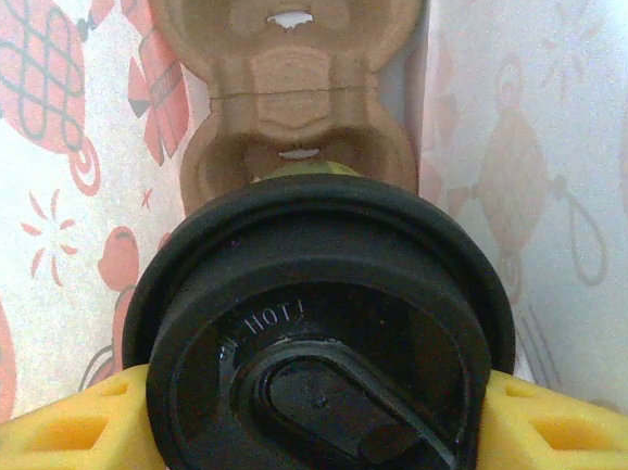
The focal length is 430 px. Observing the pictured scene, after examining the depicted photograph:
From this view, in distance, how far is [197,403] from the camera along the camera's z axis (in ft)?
0.27

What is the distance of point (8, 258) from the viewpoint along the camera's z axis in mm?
86

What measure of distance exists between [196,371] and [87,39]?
9.8 centimetres

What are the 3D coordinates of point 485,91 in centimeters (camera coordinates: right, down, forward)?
(5.1, -4.3, 12.6)

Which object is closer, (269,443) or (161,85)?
(269,443)

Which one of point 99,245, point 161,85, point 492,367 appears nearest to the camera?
point 492,367

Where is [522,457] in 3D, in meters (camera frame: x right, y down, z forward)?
(0.033, 0.036, 0.068)

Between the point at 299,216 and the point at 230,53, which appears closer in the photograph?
the point at 299,216

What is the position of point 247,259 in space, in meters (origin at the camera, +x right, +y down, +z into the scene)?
(-0.012, 0.004, 0.075)

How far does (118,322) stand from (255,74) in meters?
0.12

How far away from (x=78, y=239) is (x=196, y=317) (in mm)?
59

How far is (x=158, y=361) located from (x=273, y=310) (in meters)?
0.02

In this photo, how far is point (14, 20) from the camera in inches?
3.53

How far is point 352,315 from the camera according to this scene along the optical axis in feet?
0.26

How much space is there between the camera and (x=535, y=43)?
99mm

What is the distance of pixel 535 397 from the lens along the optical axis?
0.250ft

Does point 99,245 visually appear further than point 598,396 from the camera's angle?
Yes

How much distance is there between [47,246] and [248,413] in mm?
61

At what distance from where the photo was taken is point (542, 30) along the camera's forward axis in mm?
96

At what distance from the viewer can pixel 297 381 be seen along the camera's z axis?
84 mm

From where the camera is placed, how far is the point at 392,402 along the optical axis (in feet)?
0.26

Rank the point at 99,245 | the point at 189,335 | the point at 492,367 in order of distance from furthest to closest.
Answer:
the point at 99,245
the point at 492,367
the point at 189,335

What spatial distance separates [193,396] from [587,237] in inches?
3.24
